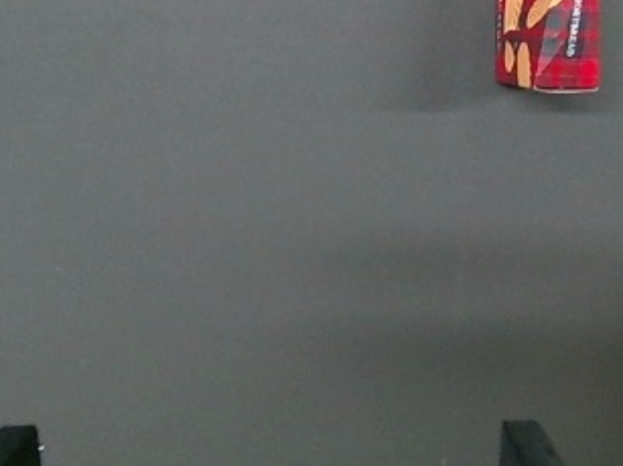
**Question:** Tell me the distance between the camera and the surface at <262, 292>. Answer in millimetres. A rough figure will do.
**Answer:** 630

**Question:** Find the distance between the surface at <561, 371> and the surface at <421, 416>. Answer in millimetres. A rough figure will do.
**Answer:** 119

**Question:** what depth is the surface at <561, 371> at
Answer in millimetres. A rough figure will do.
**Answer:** 643

